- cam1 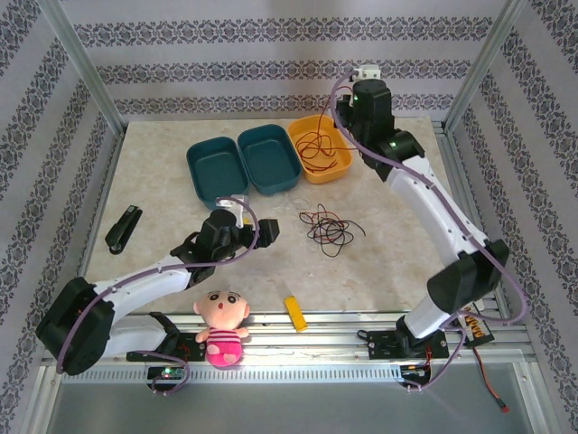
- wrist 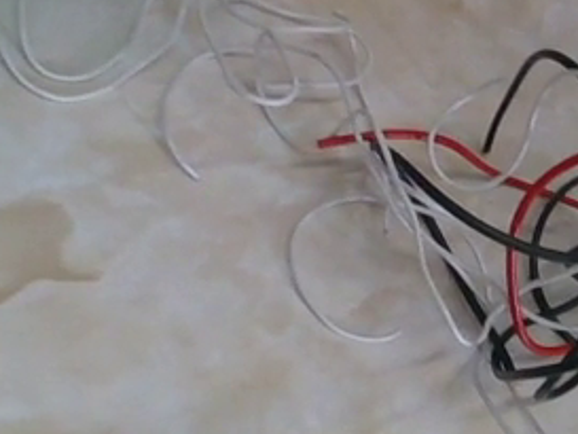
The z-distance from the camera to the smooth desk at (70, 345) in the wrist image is 8.8 inches.
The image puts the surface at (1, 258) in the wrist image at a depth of 8.8 inches.
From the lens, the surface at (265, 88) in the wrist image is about 11.3 inches away.
